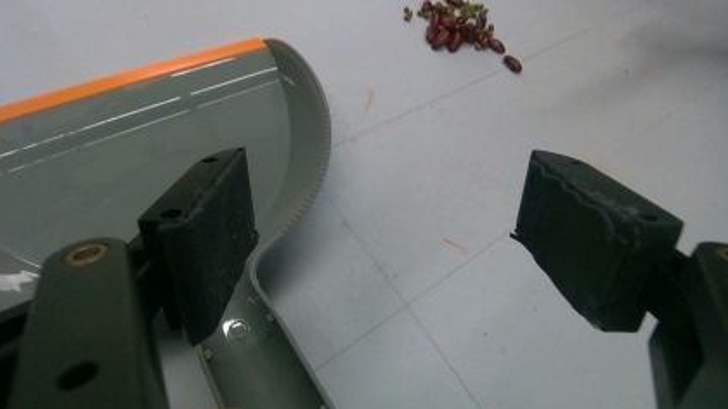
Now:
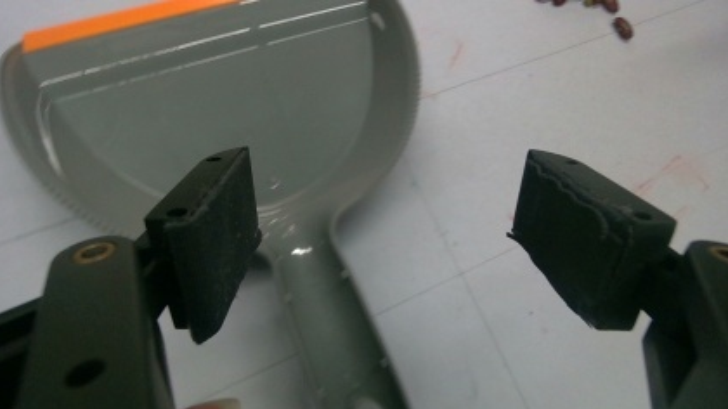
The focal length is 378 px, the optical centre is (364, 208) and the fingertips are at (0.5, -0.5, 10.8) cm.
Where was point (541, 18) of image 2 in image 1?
[440, 63]
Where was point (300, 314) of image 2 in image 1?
[222, 373]
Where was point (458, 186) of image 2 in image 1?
[389, 219]
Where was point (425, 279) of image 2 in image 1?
[369, 318]
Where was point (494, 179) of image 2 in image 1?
[424, 207]
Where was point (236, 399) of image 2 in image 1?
out of view
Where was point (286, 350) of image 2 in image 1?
out of view
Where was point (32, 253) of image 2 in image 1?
out of view
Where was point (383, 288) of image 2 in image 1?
[325, 335]
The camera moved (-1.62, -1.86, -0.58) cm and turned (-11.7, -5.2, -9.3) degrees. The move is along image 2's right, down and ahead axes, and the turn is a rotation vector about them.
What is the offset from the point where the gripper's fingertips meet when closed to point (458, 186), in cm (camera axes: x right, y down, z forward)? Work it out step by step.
In image 1: (389, 219)
Lens distortion: small
Without the rotation = (389, 219) rotated by (11.7, 5.2, 9.3) degrees = (429, 148)
Parallax in y = 148 - 186 = -38 px
Pixels from centre = 148 - 208 = -60 px
Depth = (focal length × move down - pixels from centre × move ahead) / parallax = (378 × (-1.86) - (-60) × (-0.58)) / (-38) = (-703.08 - 34.8) / (-38) = -737.88 / (-38) = 19.4 cm
Right of the camera = (x - centre x) × depth / focal length = (458 - 364) × 19.4 / 378 = 4.8 cm
Down from the camera = (y - centre y) × depth / focal length = (186 - 208) × 19.4 / 378 = -1.1 cm
From the fingertips = (right, down, depth) - fingertips = (4.8, -1.1, 19.4) - (0.5, -0.5, 10.8) = (4.3, -0.6, 8.6) cm
Is that point where the fingertips would close? no
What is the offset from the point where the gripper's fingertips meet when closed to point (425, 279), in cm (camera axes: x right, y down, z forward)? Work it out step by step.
In image 1: (369, 318)
Lens distortion: small
Without the rotation = (369, 318) rotated by (11.7, 5.2, 9.3) degrees = (391, 241)
Parallax in y = 241 - 279 = -38 px
Pixels from centre = 241 - 208 = 33 px
Depth = (focal length × move down - pixels from centre × move ahead) / parallax = (378 × (-1.86) - 33 × (-0.58)) / (-38) = (-703.08 - (-19.14)) / (-38) = -683.94 / (-38) = 18.0 cm
Right of the camera = (x - centre x) × depth / focal length = (425 - 364) × 18.0 / 378 = 2.9 cm
Down from the camera = (y - centre y) × depth / focal length = (279 - 208) × 18.0 / 378 = 3.4 cm
From the fingertips = (right, down, depth) - fingertips = (2.9, 3.4, 18.0) - (0.5, -0.5, 10.8) = (2.4, 3.9, 7.2) cm
Is that point where the fingertips would close? no
